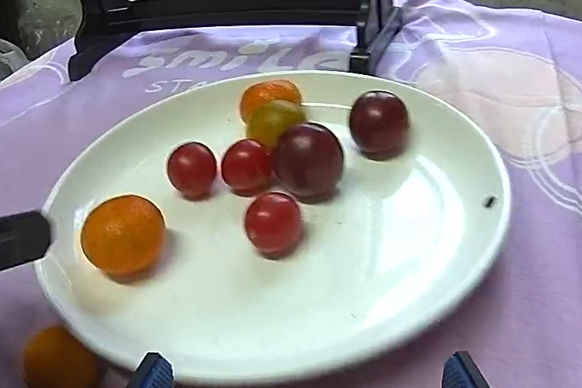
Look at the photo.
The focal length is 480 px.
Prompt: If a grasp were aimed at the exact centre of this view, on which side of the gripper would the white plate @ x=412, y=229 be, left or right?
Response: right

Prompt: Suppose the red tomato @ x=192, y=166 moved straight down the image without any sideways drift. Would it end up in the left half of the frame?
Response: yes

